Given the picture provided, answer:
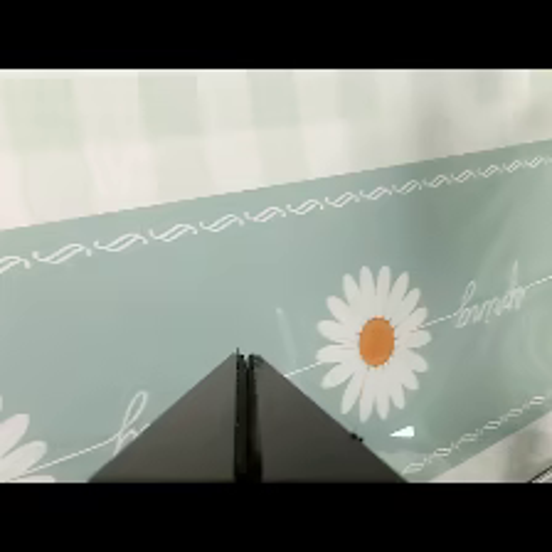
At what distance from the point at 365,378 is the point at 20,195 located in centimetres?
27.3

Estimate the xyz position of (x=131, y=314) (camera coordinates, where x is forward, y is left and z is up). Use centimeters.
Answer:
(35.3, 7.5, -1.7)

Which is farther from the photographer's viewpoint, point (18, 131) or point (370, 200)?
point (370, 200)

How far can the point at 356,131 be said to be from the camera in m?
0.440

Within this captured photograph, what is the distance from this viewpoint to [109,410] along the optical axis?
34.6cm

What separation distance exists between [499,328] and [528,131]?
18.5 cm

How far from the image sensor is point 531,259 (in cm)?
55.1

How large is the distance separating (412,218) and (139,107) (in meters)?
0.233

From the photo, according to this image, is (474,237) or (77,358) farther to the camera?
(474,237)

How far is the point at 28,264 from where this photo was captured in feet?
1.057

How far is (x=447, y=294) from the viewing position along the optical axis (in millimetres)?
494

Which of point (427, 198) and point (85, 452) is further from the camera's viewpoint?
point (427, 198)

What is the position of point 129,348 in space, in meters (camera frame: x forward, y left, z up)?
(0.353, 0.076, -0.038)

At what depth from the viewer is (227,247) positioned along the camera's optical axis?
0.386 meters

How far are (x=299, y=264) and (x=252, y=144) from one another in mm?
89

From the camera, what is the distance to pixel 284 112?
1.336 feet

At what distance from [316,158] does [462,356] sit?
0.216m

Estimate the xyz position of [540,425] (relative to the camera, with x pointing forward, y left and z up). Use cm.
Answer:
(56.3, -27.0, -13.3)

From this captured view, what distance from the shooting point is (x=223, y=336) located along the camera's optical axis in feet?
1.264

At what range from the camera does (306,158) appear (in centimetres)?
41.8

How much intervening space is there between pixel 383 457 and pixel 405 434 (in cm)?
2.9
